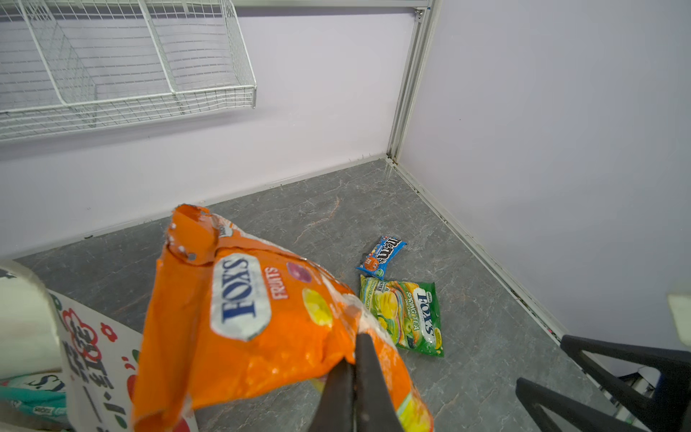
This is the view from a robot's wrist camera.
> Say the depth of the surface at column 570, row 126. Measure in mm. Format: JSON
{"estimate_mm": 423}
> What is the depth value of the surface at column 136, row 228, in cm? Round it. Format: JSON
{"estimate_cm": 54}
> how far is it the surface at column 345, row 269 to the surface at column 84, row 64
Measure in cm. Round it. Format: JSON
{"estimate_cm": 54}
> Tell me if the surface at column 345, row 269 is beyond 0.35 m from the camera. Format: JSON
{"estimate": true}
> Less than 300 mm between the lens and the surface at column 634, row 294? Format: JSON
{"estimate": false}
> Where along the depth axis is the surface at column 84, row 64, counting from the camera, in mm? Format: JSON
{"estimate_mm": 375}
